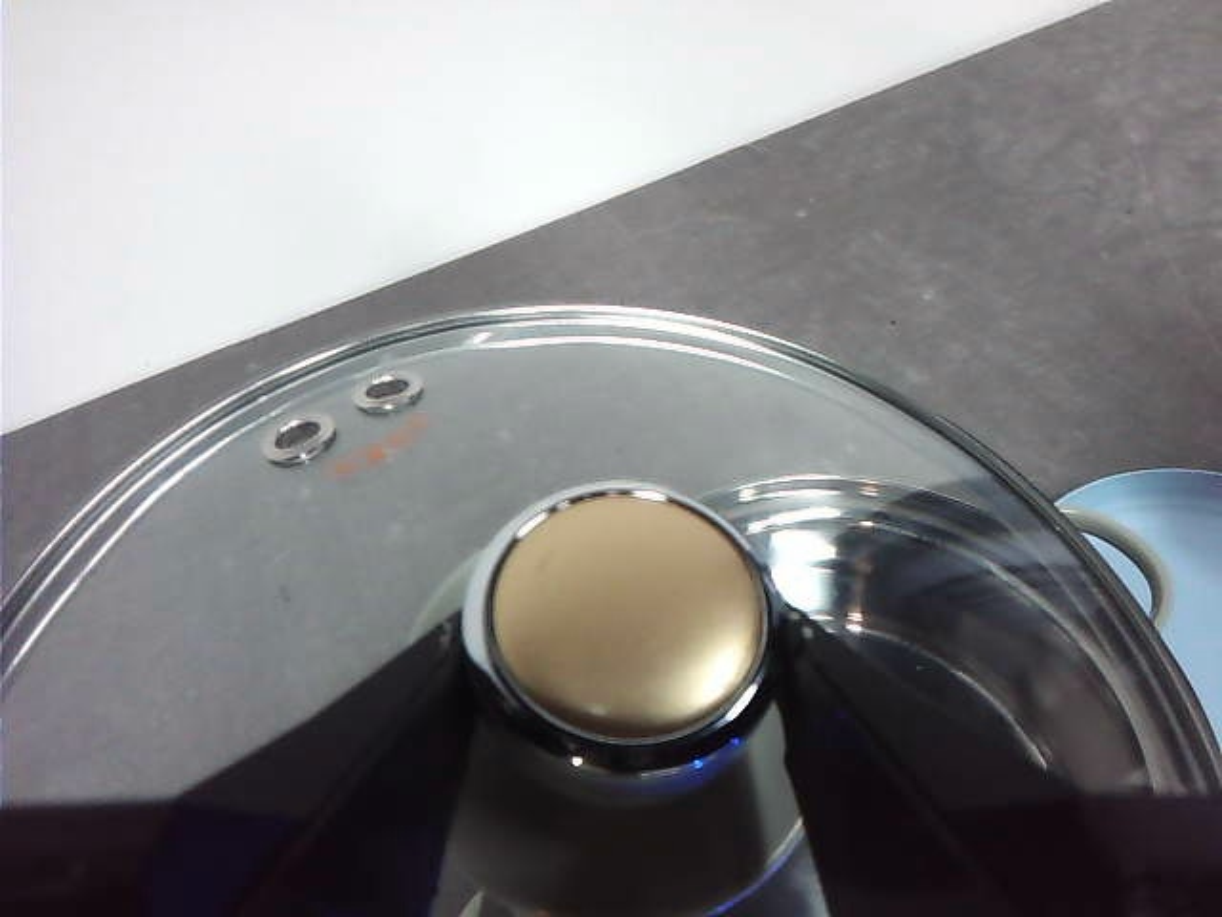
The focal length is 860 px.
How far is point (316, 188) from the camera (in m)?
0.68
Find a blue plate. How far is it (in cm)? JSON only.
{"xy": [1169, 505], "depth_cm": 50.2}
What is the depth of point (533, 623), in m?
0.11
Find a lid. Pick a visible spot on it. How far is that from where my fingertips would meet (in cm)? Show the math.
Where the fingertips would meet: at (624, 634), depth ≈ 13.3 cm
Lid: at (287, 539), depth ≈ 16.5 cm
Ahead = object depth − fingertip depth = 16.5 − 13.3 = 3.2 cm
Right of the fingertips ≈ -6.4 cm
Down from the fingertips ≈ -1.2 cm
Straight-line distance = √(ahead² + right² + down²) = √(3.2² + (-6.4)² + (-1.2)²) = 7.3 cm
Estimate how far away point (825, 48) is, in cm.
82.9
